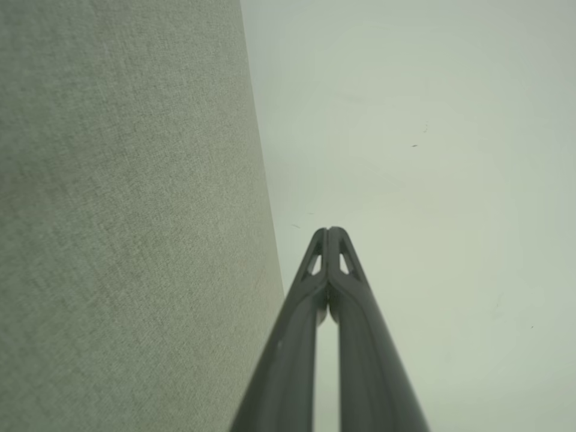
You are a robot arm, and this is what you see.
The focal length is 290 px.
1. Report the depth value at the spot at (29, 148). I need it in millimetres. No need to be exact. Write numbers in words.
One hundred forty millimetres
2. Pick the nearer of the spot at (104, 174) and the spot at (160, 375).
The spot at (104, 174)
3. The spot at (119, 210) is further than the spot at (65, 395) by how much? I need it in millimetres. No need to be exact. Write numbers in words.
Thirty-eight millimetres
4. Does the gap between the lens and the spot at (27, 393) exceed 100 millimetres? (yes/no)
Yes
5. how far is it the spot at (104, 174) to the spot at (65, 395)
I need it in millimetres. No need to be exact. Write numbers in words.
One hundred eighteen millimetres
6. distance the spot at (27, 393) and the spot at (69, 304)
I need it in millimetres. No need to be exact. Write numbers in words.
Forty-two millimetres
7. From the camera, how far is the spot at (69, 304)? I need it in millimetres. No need to be exact. Write numbers in words.
One hundred fifty-five millimetres
8. What's the 3D distance the spot at (160, 375) to the spot at (119, 210)? I need it in millimetres. No need to be exact. Write numbers in words.
One hundred twenty-one millimetres
